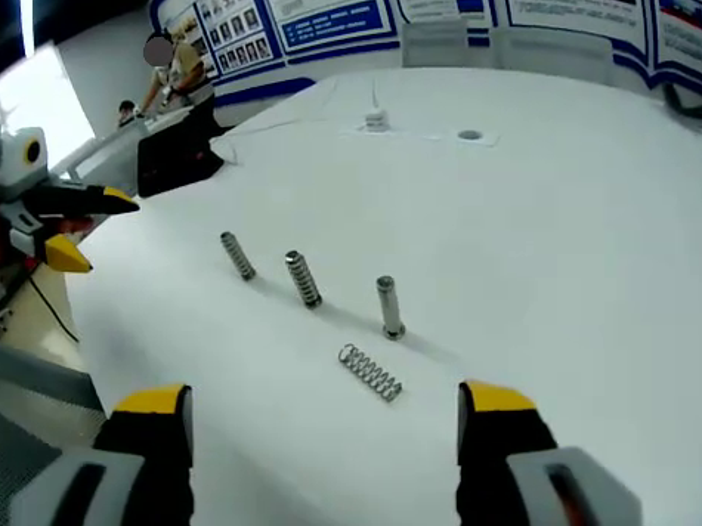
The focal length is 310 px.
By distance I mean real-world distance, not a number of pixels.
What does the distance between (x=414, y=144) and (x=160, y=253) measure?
16.79 inches

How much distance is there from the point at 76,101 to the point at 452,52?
171.59 inches

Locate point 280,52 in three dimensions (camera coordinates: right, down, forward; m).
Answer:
(-0.638, -1.980, 2.389)

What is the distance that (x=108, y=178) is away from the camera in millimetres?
1059

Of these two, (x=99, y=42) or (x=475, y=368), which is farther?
(x=99, y=42)

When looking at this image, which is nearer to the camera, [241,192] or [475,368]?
[475,368]

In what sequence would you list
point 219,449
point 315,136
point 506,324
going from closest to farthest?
point 219,449 → point 506,324 → point 315,136

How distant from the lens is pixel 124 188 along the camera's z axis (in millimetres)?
1130

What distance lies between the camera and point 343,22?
1.895 metres

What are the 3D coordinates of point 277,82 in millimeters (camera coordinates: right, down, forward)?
(-721, -1820, 2688)

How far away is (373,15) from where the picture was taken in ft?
5.722

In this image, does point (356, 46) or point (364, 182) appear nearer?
point (364, 182)

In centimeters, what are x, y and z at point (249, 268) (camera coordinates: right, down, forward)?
(-10.5, 0.6, 30.8)

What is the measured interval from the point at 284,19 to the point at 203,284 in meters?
2.823

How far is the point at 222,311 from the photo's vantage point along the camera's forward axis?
288 mm

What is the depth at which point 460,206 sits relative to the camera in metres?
0.325

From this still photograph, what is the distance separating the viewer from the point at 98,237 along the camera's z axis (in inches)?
20.74

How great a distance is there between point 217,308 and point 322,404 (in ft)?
0.509

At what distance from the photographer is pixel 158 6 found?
2517mm

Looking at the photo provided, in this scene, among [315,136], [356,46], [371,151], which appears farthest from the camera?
[356,46]

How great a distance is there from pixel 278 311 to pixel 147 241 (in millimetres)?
329

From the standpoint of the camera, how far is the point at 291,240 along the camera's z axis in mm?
348

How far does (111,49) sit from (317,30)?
3.166 meters
